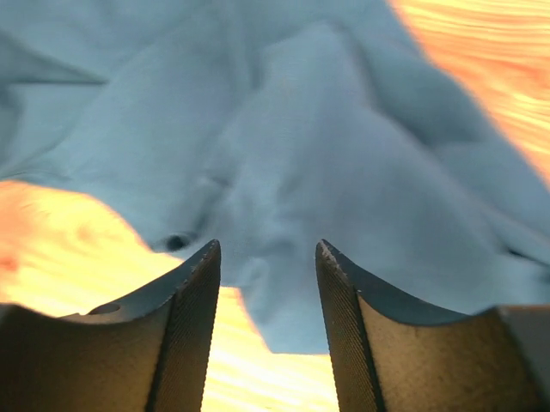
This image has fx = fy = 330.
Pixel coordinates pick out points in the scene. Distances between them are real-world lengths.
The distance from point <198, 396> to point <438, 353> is 8 cm.
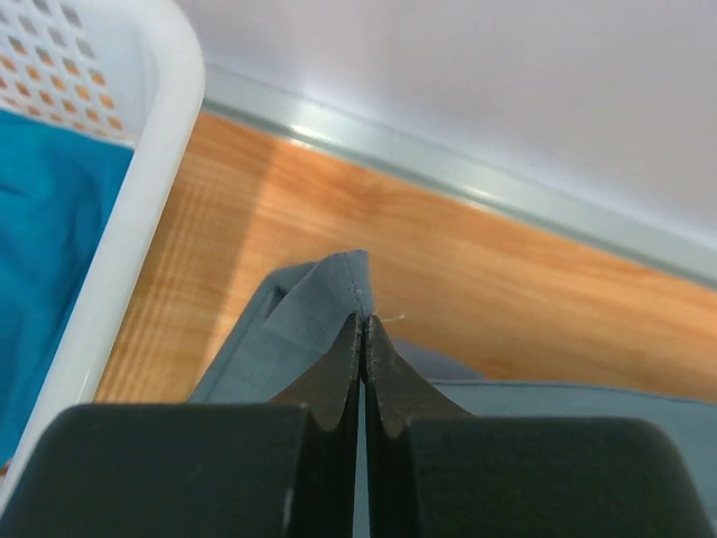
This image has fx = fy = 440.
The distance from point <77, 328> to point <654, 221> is 33 cm.
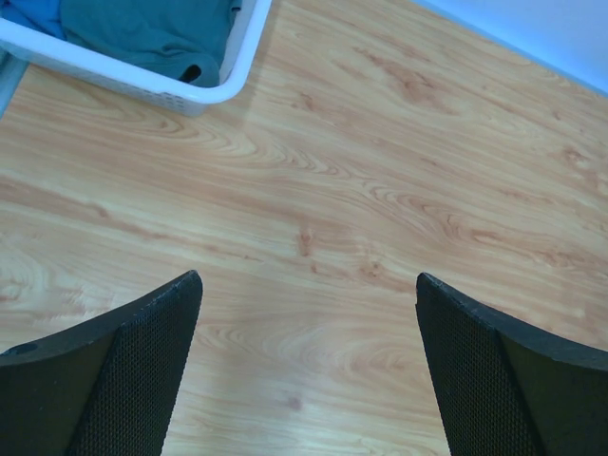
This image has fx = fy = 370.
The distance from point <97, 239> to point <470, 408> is 36 cm.
